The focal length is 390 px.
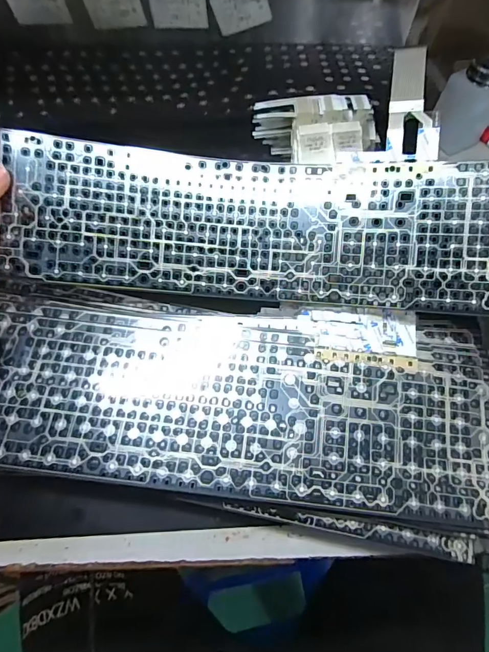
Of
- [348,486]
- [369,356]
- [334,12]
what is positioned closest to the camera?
[348,486]

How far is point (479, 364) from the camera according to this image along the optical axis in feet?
1.032

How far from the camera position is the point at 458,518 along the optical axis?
27.9cm

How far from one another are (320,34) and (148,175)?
11.83 inches

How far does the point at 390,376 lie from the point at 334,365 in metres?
0.046

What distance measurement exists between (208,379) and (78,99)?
33.9 centimetres

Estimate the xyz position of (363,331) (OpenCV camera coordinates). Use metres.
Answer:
(0.103, 0.005, 0.328)

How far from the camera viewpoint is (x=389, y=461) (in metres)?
0.297

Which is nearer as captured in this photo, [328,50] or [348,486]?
[348,486]

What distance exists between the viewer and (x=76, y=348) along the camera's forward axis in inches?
13.48

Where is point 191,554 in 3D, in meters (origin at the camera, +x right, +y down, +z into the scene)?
(-0.040, 0.177, 0.312)

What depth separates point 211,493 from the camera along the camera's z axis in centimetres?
29.4

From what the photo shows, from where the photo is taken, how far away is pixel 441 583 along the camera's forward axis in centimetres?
51.7

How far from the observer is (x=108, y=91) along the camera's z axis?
1.424ft

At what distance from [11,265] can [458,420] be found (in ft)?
1.274

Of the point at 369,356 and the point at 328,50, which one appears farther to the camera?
the point at 328,50

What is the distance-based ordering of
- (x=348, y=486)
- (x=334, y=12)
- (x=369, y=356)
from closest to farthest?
(x=348, y=486) → (x=369, y=356) → (x=334, y=12)

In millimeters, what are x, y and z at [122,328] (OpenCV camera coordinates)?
(-103, 2, 346)

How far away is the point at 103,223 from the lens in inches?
13.65

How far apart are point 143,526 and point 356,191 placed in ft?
1.065

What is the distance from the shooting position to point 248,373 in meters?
0.326

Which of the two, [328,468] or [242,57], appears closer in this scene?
[328,468]

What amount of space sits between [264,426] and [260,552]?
0.097 meters
